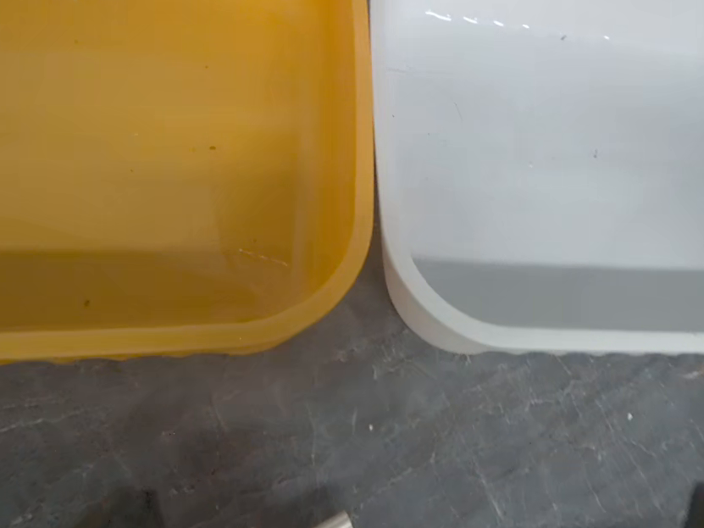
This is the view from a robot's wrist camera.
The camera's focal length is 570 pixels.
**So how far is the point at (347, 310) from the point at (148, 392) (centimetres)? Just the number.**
9.4

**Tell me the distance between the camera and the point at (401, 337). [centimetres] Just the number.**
29.3

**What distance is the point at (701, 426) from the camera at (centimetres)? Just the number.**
29.8

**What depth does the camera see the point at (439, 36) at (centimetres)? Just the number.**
35.9

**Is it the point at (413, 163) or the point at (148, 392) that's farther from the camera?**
point at (413, 163)

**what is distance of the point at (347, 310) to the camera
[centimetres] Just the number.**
29.4

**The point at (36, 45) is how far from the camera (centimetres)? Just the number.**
31.5

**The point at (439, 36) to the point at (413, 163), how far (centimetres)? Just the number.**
9.6

